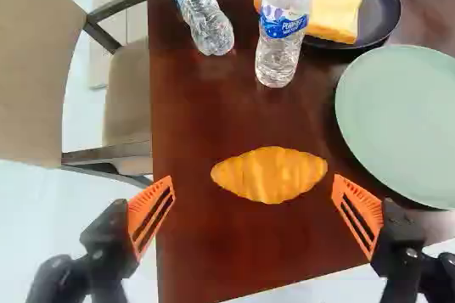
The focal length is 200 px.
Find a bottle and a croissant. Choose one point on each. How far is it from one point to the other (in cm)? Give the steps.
Bottle: pixel (211, 28), depth ≈ 30.4 cm
Croissant: pixel (270, 175), depth ≈ 22.7 cm
Offset across the image ≈ 22.2 cm
Depth offset = 30.4 - 22.7 = 7.7 cm
Straight-line distance = sqrt(offset across the image^2 + depth offset^2) = sqrt(22.2^2 + 7.7^2) = 23.5 cm
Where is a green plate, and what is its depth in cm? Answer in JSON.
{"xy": [424, 122], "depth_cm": 29.1}
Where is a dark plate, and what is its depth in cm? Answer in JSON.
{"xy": [379, 15], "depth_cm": 37.4}
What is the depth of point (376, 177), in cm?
24.9
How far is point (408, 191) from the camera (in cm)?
24.9
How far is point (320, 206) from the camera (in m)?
0.255
